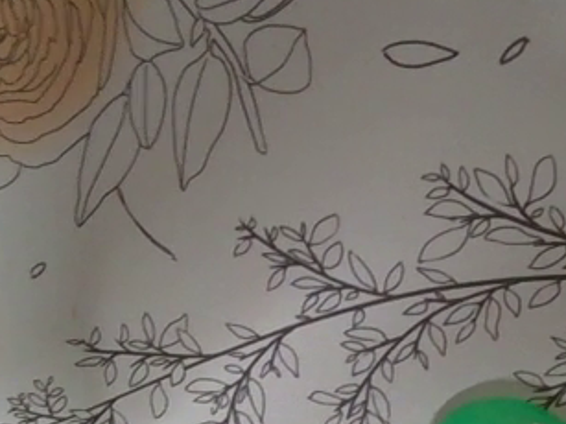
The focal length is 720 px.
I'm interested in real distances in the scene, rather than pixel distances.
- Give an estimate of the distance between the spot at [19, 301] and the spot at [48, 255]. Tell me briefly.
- About 0.9 centimeters apart.
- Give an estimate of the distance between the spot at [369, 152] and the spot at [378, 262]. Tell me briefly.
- About 1.4 centimeters apart.
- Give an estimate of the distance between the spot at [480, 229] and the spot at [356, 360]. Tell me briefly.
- About 2.4 centimeters apart.
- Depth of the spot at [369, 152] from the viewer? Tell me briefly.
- The spot at [369, 152] sits about 9.3 centimeters away.
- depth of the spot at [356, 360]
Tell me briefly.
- 9.6 centimeters, roughly.
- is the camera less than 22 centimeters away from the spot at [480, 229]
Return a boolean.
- true
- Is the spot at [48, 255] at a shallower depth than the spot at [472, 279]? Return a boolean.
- false
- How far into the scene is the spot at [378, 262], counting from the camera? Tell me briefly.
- 9.3 centimeters.
